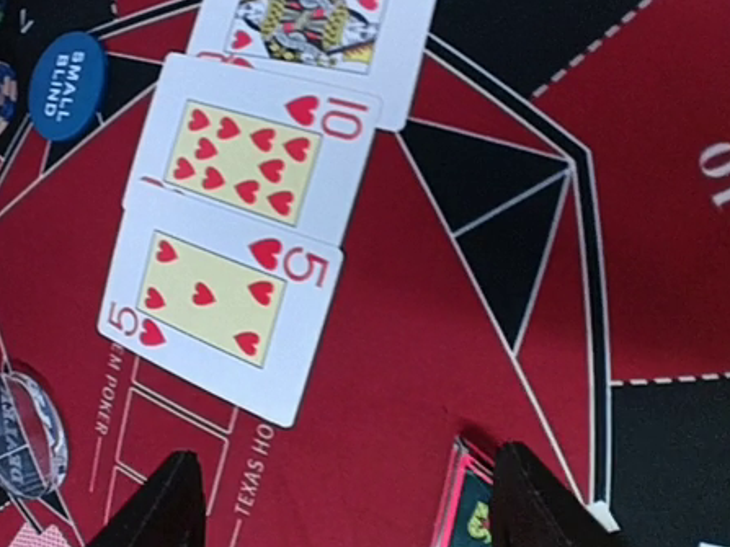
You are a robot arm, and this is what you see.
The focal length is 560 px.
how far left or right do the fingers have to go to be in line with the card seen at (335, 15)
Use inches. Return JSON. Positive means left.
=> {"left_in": 0.1}
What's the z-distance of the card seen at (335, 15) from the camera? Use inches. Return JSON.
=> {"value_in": 7.3}
